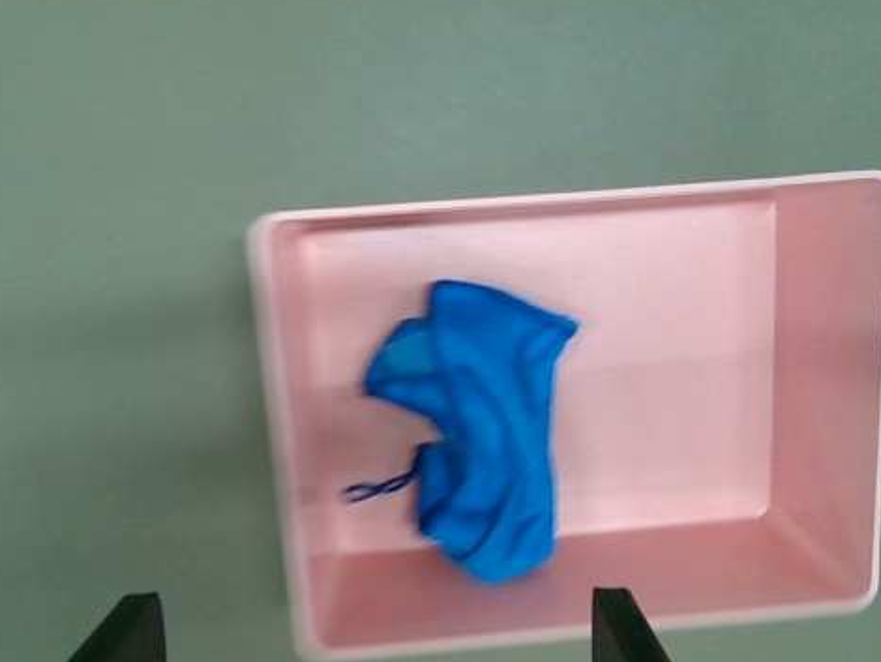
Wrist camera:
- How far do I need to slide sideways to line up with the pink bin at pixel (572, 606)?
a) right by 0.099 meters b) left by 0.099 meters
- a) right by 0.099 meters
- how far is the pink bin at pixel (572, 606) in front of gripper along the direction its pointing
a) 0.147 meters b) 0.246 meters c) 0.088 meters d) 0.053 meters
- b) 0.246 meters
